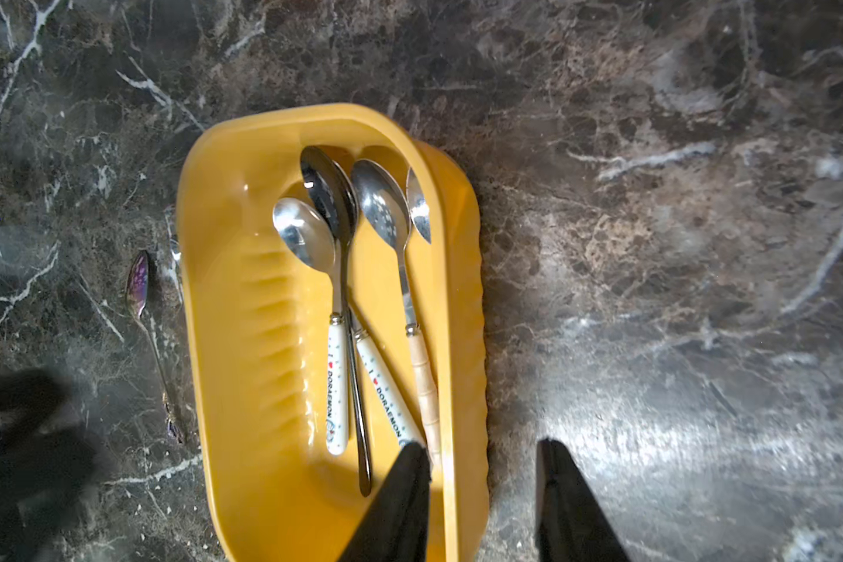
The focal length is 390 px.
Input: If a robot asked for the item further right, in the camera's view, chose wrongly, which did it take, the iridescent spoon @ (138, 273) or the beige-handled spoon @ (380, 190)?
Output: the iridescent spoon
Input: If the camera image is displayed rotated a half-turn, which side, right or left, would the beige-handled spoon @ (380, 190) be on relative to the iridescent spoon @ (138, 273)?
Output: left
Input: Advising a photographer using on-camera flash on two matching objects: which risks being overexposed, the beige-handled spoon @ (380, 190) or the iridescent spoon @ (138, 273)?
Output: the beige-handled spoon
